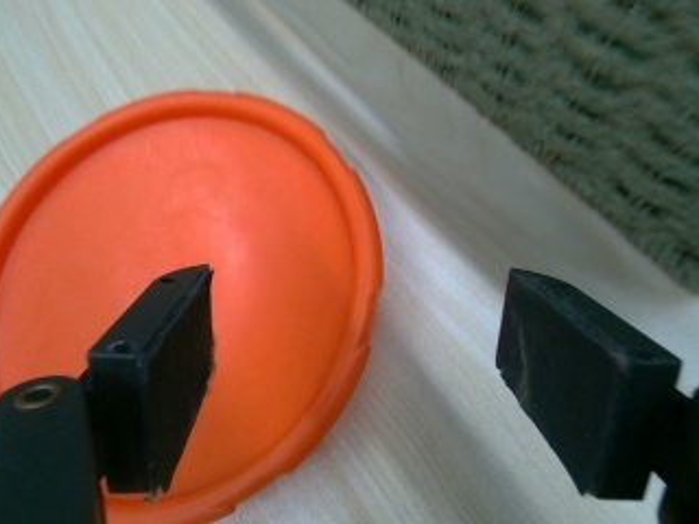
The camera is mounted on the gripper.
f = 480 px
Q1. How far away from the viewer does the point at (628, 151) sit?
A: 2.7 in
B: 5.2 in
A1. B: 5.2 in

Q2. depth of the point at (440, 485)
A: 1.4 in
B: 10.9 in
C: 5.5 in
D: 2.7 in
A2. C: 5.5 in

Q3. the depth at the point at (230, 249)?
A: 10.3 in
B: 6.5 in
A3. B: 6.5 in

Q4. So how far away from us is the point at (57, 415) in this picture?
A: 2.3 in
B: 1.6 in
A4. A: 2.3 in

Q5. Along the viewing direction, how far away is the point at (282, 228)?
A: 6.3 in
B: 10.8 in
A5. A: 6.3 in

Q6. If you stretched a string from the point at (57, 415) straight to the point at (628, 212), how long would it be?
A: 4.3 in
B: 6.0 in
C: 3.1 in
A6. B: 6.0 in

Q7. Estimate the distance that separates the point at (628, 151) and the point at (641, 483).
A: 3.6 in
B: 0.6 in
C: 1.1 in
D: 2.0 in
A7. A: 3.6 in

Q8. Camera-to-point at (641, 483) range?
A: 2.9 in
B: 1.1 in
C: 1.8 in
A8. A: 2.9 in

